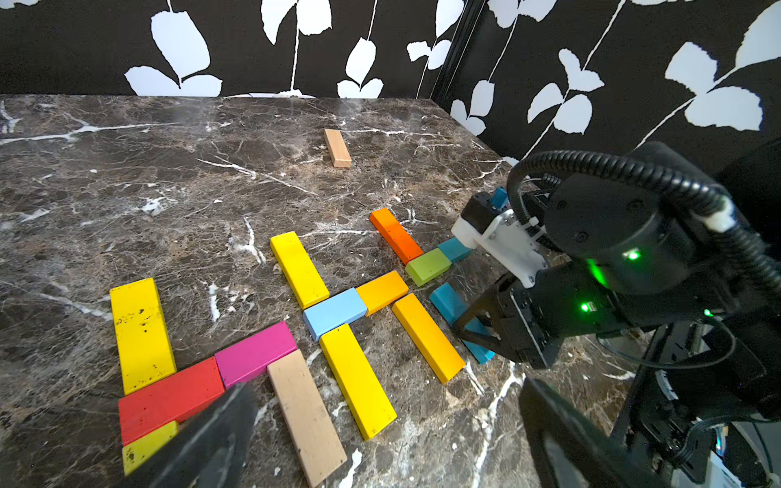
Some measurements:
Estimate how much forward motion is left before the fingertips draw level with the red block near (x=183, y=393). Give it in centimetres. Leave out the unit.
6.9

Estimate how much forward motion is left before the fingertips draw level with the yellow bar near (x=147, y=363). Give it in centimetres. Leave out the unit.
8.3

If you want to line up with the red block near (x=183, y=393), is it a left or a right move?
left

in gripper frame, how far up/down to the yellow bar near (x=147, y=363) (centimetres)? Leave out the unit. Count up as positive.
-8.7

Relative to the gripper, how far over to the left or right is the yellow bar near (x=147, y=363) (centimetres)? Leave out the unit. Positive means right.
-17.9

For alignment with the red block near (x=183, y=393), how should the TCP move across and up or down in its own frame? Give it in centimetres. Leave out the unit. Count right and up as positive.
-14.8, -10.1

